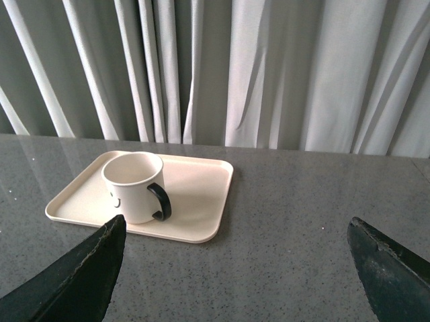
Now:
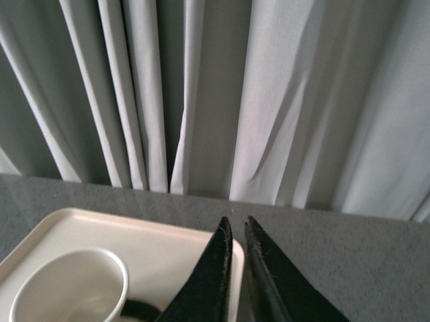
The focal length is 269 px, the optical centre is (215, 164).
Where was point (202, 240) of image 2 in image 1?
[206, 164]
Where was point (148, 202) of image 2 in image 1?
[167, 149]
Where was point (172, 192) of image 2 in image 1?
[184, 143]
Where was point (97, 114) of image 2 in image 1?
[134, 85]
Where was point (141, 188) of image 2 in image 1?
[162, 141]
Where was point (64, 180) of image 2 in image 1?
[106, 139]
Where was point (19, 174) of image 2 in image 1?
[74, 137]
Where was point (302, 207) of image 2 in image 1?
[276, 148]
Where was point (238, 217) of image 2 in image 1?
[231, 154]
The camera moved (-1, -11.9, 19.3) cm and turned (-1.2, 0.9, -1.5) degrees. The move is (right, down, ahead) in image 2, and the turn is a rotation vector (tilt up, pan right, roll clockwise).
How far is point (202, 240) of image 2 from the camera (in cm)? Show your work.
Match in image 1: (206, 164)
Lens distortion: small
Without the rotation = (206, 164) rotated by (1.2, -0.9, 1.5) degrees = (202, 158)
Parallax in y = 158 − 240 = -82 px
Pixels from centre = 158 − 164 = -6 px
Depth = (focal length × move down − pixels from centre × move ahead) / parallax = (269 × (-11.9) − (-6) × 19.3) / (-82) = (-3201.1 − (-115.8)) / (-82) = -3085.3 / (-82) = 37.6 cm
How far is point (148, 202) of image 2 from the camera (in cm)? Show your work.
Match in image 1: (167, 149)
Lens distortion: small
Without the rotation = (167, 149) rotated by (1.2, -0.9, 1.5) degrees = (163, 142)
Parallax in y = 142 − 202 = -60 px
Pixels from centre = 142 − 164 = -22 px
Depth = (focal length × move down − pixels from centre × move ahead) / parallax = (269 × (-11.9) − (-22) × 19.3) / (-60) = (-3201.1 − (-424.6)) / (-60) = -2776.5 / (-60) = 46.3 cm
